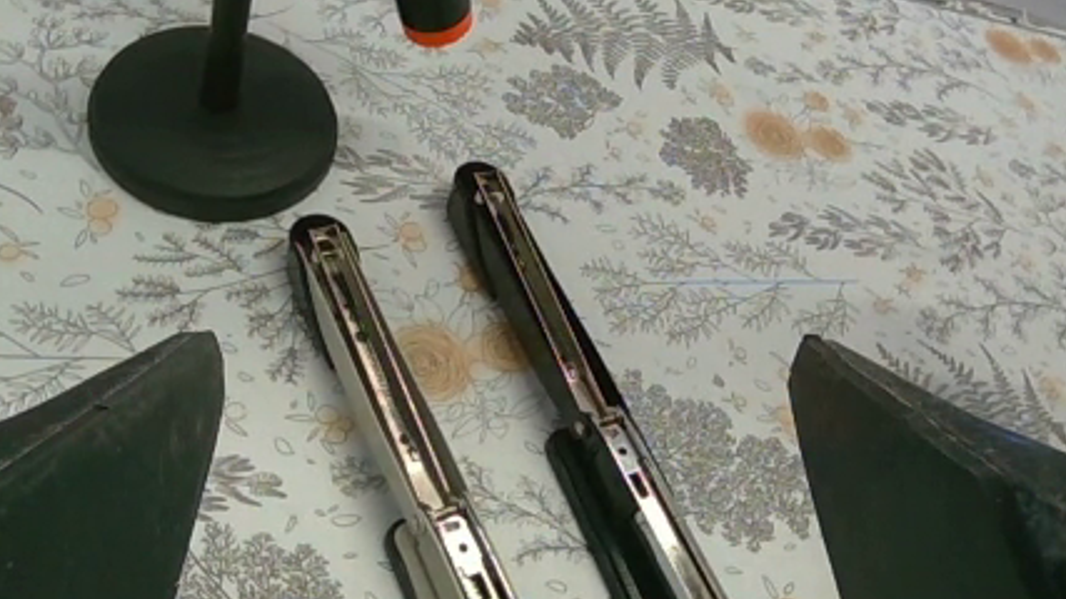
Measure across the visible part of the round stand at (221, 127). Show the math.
True span ≈ 11.0 cm
Opposite edges: (91, 102), (334, 150)
Span in pixels = sqrt((334 - 91)^2 + (150 - 102)^2) = 248 px
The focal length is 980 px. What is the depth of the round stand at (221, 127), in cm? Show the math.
Depth = focal length * true span / span in pixels = 980 * 11.0 / 248 = 43.5 cm
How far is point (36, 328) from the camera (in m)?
0.386
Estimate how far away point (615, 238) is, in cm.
51.1
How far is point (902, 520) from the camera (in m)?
0.108
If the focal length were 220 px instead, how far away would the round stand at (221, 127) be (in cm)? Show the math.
Depth = focal length * true span / span in pixels = 220 * 11.0 / 248 = 9.8 cm
